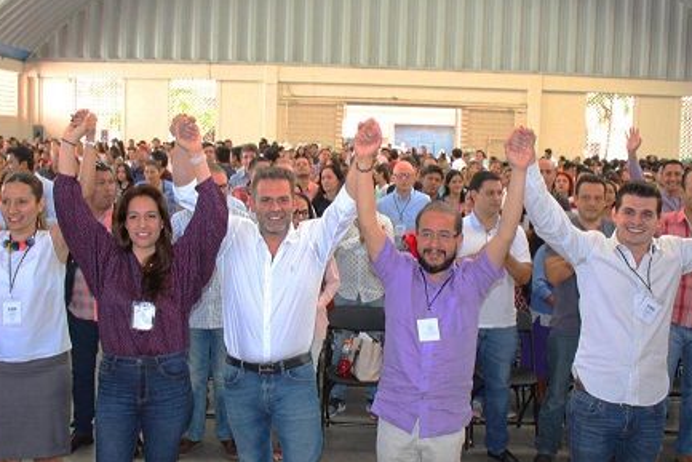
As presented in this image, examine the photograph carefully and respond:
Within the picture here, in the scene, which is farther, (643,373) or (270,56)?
(270,56)

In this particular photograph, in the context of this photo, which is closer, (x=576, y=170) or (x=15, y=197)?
(x=15, y=197)

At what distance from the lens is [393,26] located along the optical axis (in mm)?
23165

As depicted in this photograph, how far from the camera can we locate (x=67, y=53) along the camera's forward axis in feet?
76.7

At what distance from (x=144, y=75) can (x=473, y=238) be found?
19541 mm

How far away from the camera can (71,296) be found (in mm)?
5250

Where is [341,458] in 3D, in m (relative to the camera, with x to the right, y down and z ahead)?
(-0.03, 1.45, 5.42)

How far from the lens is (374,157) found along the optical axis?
11.1ft

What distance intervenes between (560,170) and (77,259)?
789 centimetres

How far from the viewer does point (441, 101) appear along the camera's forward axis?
2336cm

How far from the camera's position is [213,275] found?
3.77 metres

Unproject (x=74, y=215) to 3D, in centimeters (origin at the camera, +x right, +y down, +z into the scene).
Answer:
(-107, -6, 328)

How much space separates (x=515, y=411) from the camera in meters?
6.66

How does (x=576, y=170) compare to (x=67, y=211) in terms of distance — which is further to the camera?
(x=576, y=170)

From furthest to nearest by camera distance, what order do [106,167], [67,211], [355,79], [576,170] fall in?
[355,79] > [576,170] > [106,167] > [67,211]

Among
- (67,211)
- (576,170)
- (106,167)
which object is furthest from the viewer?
(576,170)

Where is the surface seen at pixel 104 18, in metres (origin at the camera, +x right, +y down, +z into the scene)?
(-6.75, -5.95, 23.21)

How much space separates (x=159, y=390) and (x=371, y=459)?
2.45 m

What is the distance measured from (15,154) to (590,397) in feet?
20.0

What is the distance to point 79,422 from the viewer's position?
538 cm

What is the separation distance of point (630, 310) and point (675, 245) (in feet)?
1.22

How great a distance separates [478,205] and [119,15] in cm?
2009

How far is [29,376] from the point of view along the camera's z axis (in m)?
3.42
